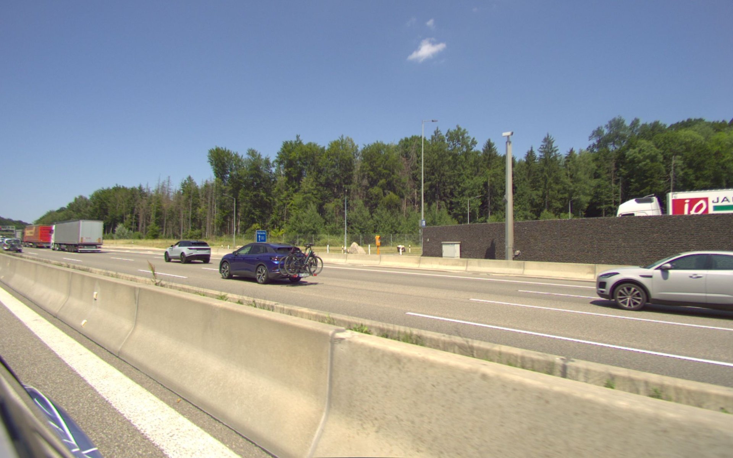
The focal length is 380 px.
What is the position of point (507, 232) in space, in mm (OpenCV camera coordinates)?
(9137, 287, 23801)

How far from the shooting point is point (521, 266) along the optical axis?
71.4 feet

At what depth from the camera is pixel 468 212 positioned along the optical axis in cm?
7267

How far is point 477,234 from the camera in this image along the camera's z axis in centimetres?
2812

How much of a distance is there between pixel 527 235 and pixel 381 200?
1866 inches

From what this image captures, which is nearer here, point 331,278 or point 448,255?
point 331,278

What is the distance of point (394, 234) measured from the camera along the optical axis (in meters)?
74.3

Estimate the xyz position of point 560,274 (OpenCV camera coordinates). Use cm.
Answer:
(1068, 244, 2035)

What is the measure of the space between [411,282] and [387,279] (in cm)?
204

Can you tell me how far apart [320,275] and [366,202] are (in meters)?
63.4

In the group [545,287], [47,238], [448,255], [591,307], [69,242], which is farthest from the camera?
[47,238]

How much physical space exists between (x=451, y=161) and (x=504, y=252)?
51676 mm

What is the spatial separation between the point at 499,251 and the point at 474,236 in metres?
2.17

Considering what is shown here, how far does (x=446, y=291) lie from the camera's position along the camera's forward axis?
1421 cm

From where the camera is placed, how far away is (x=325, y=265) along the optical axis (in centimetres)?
1258

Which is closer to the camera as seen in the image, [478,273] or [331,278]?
[331,278]

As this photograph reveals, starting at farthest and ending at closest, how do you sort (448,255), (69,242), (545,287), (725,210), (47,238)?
1. (47,238)
2. (69,242)
3. (448,255)
4. (725,210)
5. (545,287)

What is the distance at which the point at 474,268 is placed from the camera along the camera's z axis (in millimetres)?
23638

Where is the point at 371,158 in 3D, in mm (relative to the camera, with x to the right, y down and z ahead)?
(2079, -13552, 76514)

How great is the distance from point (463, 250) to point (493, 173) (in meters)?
55.6

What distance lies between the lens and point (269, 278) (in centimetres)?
1448

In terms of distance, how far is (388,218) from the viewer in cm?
7016

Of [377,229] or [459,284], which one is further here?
[377,229]
